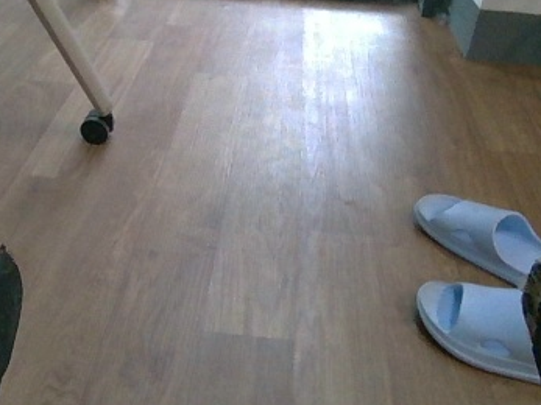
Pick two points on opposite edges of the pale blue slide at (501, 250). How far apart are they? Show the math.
Actual size ≈ 8.6 cm
Edges: (490, 271), (521, 215)
Apparent size = sqrt((521 - 490)^2 + (271 - 215)^2) = 64 px
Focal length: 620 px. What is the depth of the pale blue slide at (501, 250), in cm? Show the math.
Depth = focal length * actual size / apparent size = 620 * 8.6 / 64 = 83.3 cm
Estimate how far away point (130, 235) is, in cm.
84.4
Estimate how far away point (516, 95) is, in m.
1.212
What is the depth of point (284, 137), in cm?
106.1
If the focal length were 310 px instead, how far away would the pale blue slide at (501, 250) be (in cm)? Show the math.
Depth = focal length * actual size / apparent size = 310 * 8.6 / 64 = 41.7 cm
